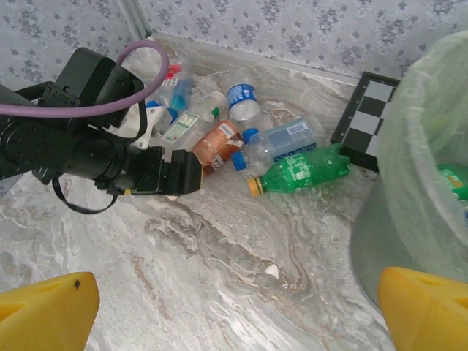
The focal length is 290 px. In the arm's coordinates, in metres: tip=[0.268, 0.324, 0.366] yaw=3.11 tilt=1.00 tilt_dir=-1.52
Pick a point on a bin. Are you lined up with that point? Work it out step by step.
Bin: pixel (409, 183)
Where the gripper would land if lowered vertically: (272, 335)
Error right in the picture ~ 0.103 m
Error up in the picture ~ 0.071 m
Picture right, in the arm's axes = (cos(yaw), sin(yaw)) = (cos(3.11), sin(3.11)) = (-1.000, 0.032)
Picture up, in the arm's axes = (-sin(yaw), cos(yaw)) = (-0.032, -1.000)
Move = error right * picture right + error up * picture up = 0.103 * (-1.000, 0.032) + 0.071 * (-0.032, -1.000) = (-0.105, -0.068) m
New position = tip + move = (0.268, 0.324) + (-0.105, -0.068) = (0.163, 0.256) m
Distance to move = sqrt((-0.105)**2 + (-0.068)**2) = 0.125 m
Lined up (within 0.02 m)? 0.125 >= 0.02, so no
